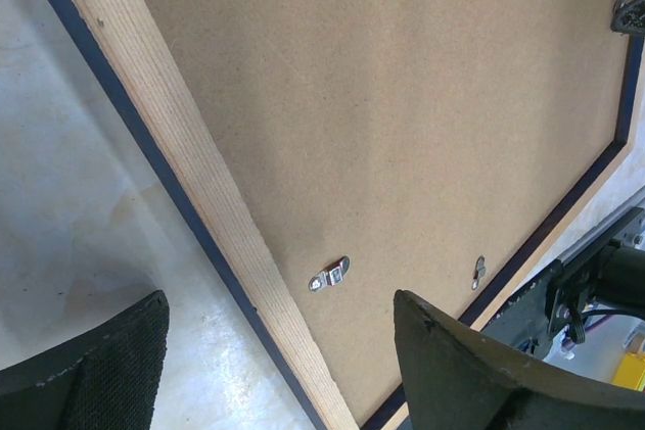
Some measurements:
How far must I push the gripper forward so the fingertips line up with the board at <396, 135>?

3.2 inches more.

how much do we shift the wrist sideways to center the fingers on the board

That's 2.0 inches to the right.

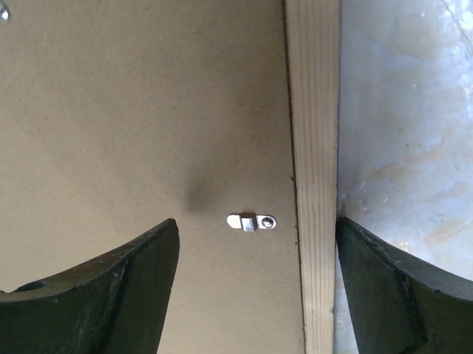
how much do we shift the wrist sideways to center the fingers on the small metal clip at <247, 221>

That's 0.2 inches to the left.

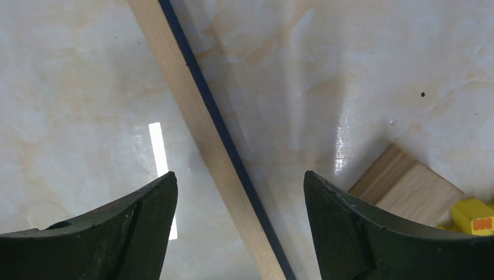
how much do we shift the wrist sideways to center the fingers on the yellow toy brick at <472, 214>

That's 5.1 inches to the right.

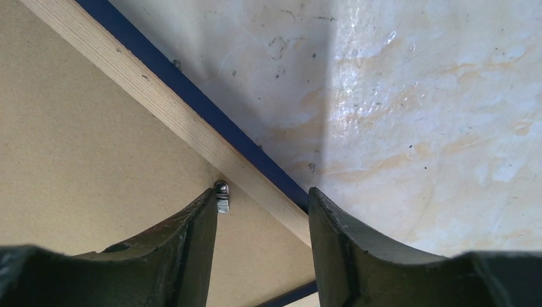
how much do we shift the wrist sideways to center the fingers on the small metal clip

That's 0.9 inches to the left.

